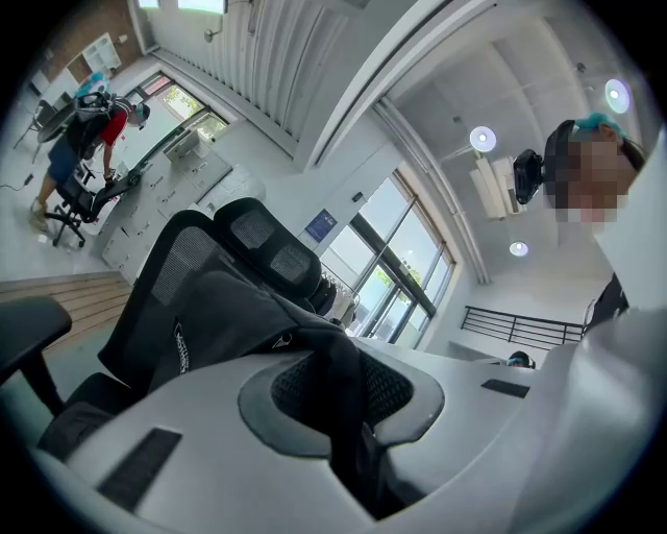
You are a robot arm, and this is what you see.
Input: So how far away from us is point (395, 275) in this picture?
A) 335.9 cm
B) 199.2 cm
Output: A) 335.9 cm
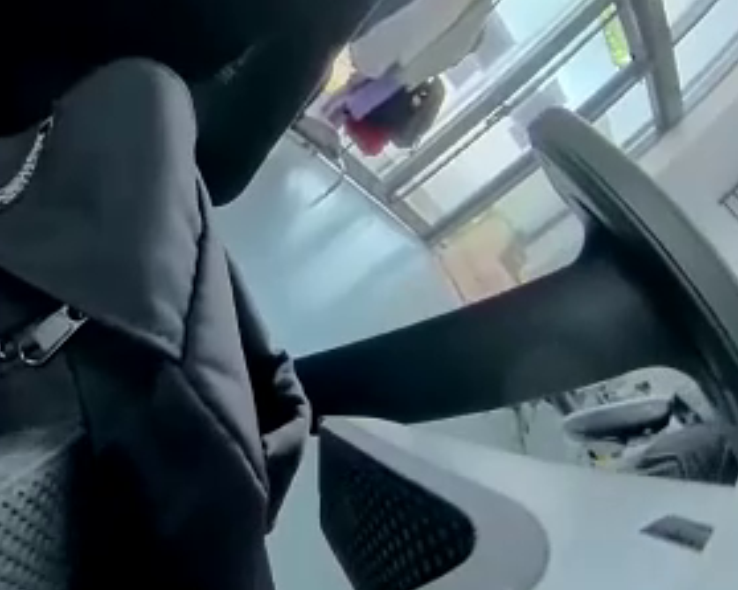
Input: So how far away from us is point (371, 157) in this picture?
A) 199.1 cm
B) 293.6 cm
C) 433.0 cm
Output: B) 293.6 cm
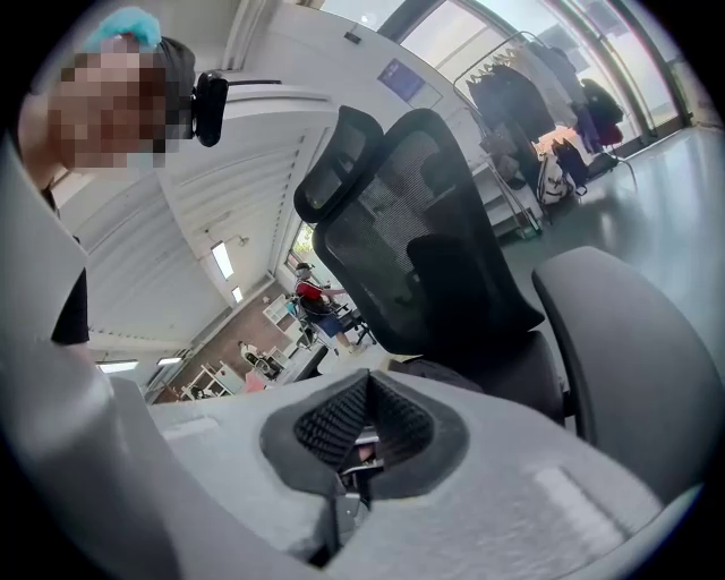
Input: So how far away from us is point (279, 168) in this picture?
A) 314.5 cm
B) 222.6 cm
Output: B) 222.6 cm
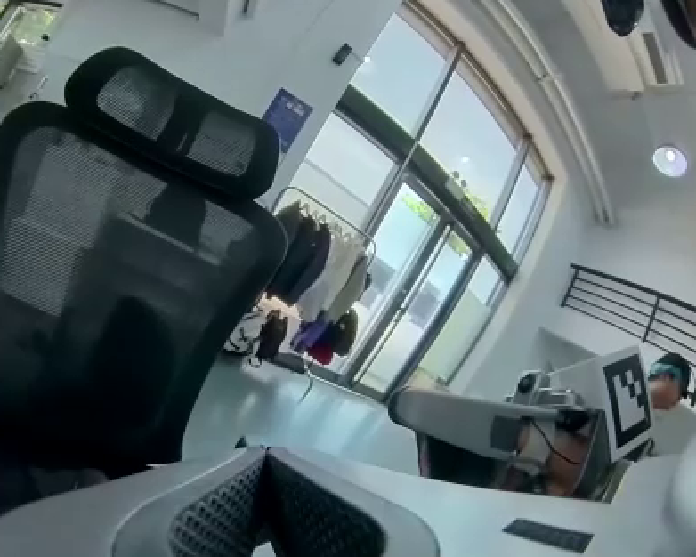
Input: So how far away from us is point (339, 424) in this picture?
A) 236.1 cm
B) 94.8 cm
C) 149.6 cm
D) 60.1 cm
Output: A) 236.1 cm
